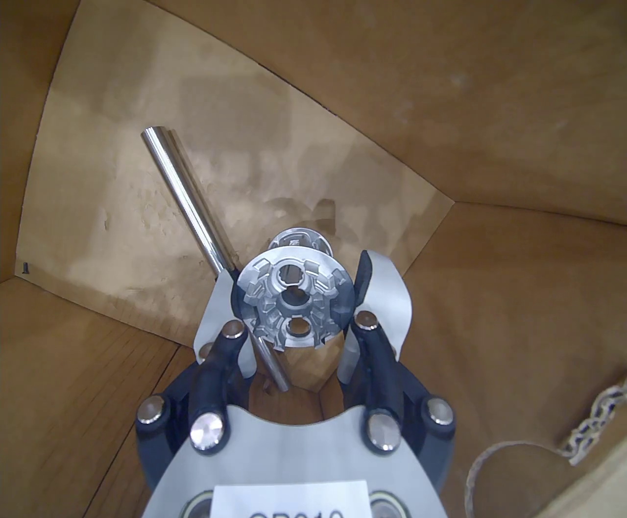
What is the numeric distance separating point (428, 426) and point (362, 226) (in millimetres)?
153

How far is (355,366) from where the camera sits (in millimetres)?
89

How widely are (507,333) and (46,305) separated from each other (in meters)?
0.33

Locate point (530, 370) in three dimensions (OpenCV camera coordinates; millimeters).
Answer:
(114, 51, 110)

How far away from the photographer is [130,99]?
0.15 m

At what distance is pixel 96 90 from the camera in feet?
0.49

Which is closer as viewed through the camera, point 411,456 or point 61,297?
point 411,456

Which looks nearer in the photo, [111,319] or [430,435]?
[430,435]

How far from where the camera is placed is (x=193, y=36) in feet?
0.47

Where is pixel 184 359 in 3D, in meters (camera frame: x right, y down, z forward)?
(-0.103, 0.083, 0.212)

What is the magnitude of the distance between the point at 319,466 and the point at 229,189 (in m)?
0.17

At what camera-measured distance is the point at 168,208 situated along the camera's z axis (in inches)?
7.06

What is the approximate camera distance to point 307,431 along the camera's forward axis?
6.5 centimetres

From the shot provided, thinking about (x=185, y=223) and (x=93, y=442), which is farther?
(x=185, y=223)

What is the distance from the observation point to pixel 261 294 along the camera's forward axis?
0.391ft

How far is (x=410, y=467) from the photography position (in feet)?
0.20

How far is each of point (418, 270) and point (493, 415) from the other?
4.55 inches

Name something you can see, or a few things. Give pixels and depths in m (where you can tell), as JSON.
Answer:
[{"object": "polished steel rod", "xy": [183, 192], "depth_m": 0.160}, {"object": "grey cast metal hub", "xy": [293, 305], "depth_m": 0.130}, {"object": "small dark screw", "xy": [25, 267]}, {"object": "white cord", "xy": [587, 421]}]
